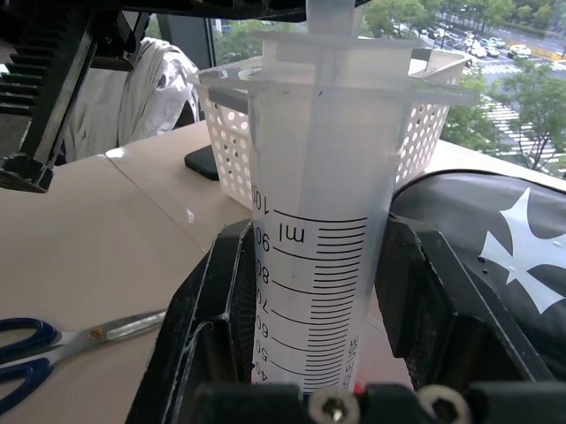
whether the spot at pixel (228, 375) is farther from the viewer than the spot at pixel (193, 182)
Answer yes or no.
No
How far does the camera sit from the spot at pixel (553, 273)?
21.7 cm
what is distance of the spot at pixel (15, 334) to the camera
24.8 cm
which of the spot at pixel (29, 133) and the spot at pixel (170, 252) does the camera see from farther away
The spot at pixel (170, 252)
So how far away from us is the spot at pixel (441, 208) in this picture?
28.1 cm
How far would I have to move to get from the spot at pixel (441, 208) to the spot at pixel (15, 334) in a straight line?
33.4 cm
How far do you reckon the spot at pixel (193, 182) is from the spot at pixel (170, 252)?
11.9 cm
